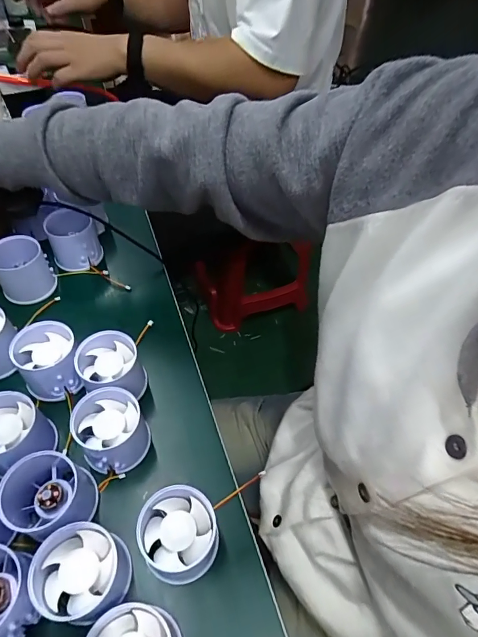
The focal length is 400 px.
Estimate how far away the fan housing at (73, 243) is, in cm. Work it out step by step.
Edges: (63, 208), (84, 270)
Actual size: about 7.5 cm
Apparent size = sqrt((84 - 63)^2 + (270 - 208)^2) = 65 px
Depth = focal length * actual size / apparent size = 400 * 7.5 / 65 = 46.2 cm
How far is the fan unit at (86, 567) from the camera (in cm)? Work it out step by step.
Edges: (28, 573), (132, 573)
Actual size: about 7.0 cm
Apparent size = 132 - 28 = 104 px
Depth = focal length * actual size / apparent size = 400 * 7.0 / 104 = 26.9 cm
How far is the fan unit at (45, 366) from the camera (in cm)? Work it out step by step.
Edges: (45, 320), (45, 401)
Actual size: about 7.3 cm
Apparent size = 401 - 320 = 81 px
Depth = focal length * actual size / apparent size = 400 * 7.3 / 81 = 36.0 cm
